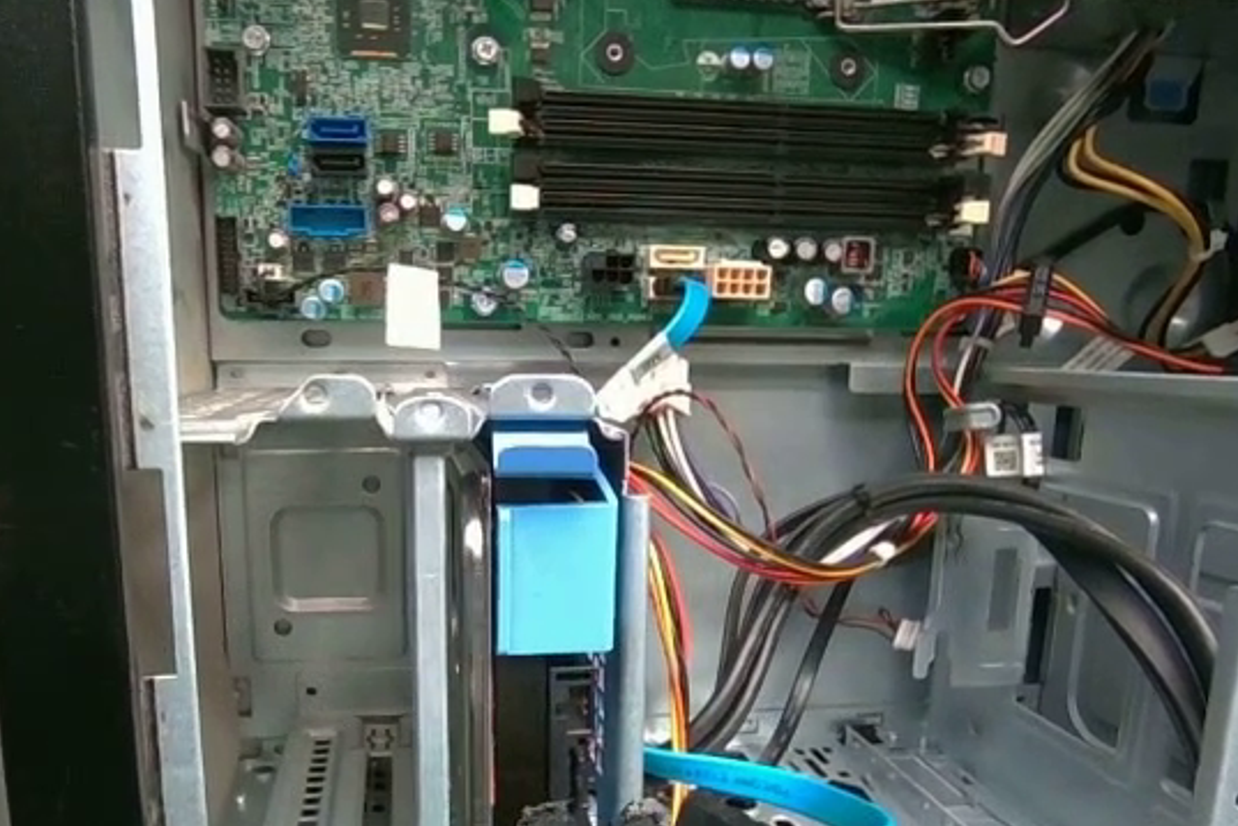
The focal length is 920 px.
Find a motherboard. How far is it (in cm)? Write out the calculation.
Pixel: (565, 132)
Edge pixels: (205, 136), (989, 144)
Apparent size = √((989 - 205)² + (144 - 136)²) = 784 px
True size ≈ 23.8 cm
Depth = focal length · true size / apparent size = 920 · 23.8 / 784 = 27.9 cm
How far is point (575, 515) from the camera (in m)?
0.156
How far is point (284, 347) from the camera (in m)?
0.285
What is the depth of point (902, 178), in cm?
29.1
